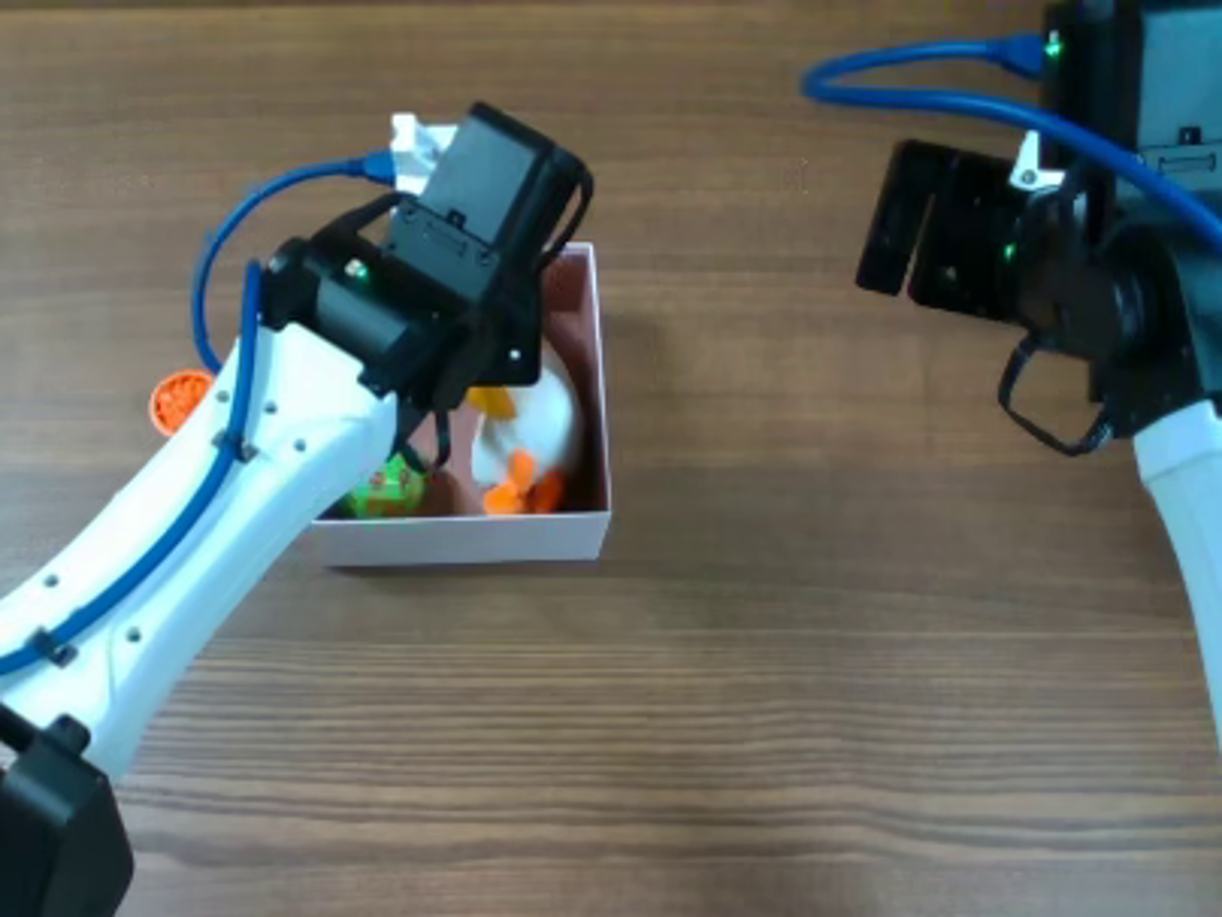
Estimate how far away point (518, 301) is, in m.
0.697
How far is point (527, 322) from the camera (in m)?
0.699
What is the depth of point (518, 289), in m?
0.696
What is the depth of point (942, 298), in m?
0.607
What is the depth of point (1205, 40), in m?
0.456
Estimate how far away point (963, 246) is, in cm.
60.0
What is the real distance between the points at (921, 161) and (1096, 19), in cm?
13.7
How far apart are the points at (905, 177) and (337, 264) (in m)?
0.265
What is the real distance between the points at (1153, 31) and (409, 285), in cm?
26.7
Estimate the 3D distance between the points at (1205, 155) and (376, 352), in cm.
29.2
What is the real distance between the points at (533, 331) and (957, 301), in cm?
20.3
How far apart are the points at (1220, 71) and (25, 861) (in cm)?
46.4
